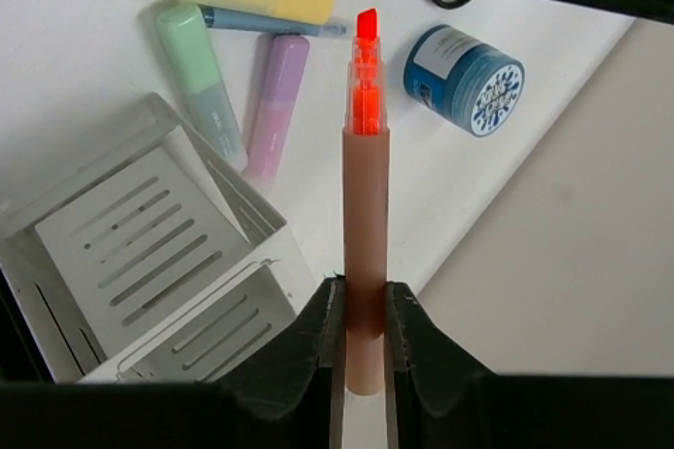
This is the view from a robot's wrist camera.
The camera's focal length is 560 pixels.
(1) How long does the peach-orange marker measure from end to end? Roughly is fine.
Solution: around 4 inches
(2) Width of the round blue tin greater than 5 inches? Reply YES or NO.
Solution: NO
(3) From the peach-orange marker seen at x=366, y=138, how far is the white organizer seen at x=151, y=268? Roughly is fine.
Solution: around 6 inches
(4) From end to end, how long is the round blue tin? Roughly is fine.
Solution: around 4 inches
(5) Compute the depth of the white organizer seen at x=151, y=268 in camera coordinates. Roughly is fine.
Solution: around 10 inches
